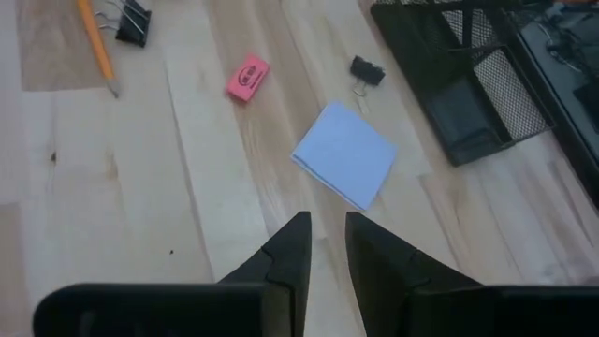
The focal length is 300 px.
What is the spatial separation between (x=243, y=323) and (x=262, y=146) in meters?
0.210

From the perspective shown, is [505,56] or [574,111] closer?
[505,56]

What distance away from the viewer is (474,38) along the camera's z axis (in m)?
0.318

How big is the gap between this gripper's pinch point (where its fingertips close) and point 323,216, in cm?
13.3

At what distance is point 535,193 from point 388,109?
0.649 ft

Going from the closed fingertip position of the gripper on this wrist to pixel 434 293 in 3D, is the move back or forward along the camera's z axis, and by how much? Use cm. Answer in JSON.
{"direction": "back", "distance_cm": 5.8}

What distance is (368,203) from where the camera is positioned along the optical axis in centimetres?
25.5

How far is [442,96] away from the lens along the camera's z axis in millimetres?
333

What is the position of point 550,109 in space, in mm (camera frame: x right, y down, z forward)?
(326, -77, 392)

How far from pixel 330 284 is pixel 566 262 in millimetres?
280

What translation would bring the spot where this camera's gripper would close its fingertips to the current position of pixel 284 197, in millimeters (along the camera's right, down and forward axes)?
(-22, 3, 126)

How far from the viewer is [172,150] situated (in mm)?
217

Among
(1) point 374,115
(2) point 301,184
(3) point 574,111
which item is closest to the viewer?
(2) point 301,184

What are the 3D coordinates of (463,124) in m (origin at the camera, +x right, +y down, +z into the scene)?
(0.179, -0.048, 0.330)

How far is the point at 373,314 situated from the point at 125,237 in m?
0.169

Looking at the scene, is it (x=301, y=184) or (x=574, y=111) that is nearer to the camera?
(x=301, y=184)

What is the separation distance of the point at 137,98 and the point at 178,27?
0.255 feet

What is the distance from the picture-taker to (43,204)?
0.180 meters

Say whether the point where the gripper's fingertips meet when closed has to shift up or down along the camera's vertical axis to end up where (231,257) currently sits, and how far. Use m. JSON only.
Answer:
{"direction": "down", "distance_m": 0.042}

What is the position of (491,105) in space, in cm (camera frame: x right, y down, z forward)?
(22.6, -7.5, 35.6)

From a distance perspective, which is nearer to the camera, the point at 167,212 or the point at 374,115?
the point at 167,212

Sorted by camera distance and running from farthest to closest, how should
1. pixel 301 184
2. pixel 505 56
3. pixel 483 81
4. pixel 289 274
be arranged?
1. pixel 483 81
2. pixel 505 56
3. pixel 301 184
4. pixel 289 274

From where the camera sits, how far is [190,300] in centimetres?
3.6

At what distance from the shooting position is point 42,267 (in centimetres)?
17.0

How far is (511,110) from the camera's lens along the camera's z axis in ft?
1.120

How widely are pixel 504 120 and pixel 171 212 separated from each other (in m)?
0.366

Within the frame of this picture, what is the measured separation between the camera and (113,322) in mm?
37
